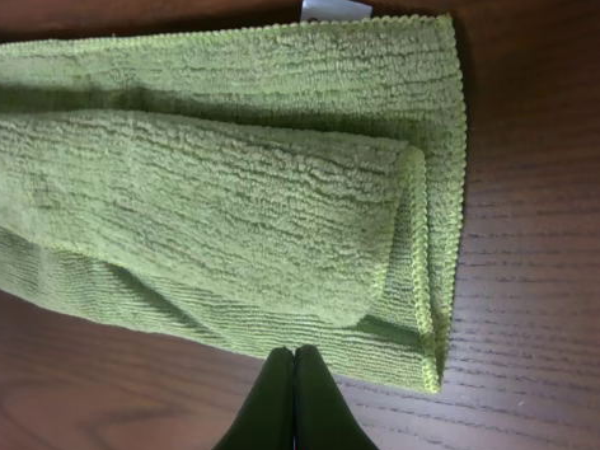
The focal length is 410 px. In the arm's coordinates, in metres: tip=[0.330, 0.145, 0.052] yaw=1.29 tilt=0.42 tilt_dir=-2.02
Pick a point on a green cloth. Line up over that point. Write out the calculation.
Green cloth: at (192, 184)
Where the gripper would land: (344, 290)
Offset right in the picture ≈ -0.054 m
Offset up in the picture ≈ 0.030 m
Picture right, in the arm's axes = (cos(yaw), sin(yaw)) = (cos(1.29), sin(1.29)) = (0.277, 0.961)
Picture up, in the arm's axes = (-sin(yaw), cos(yaw)) = (-0.961, 0.277)
Move = offset right × picture right + offset up × picture up = -0.054 × (0.277, 0.961) + 0.030 × (-0.961, 0.277) = (-0.044, -0.044) m
Goal = tip + move = (0.330, 0.145) + (-0.044, -0.044) = (0.286, 0.101) m
Length of the move = √((-0.044)² + (-0.044)²) = 0.062 m
Lined up before moving (within 0.02 m)? 0.062 ≥ 0.02, so no
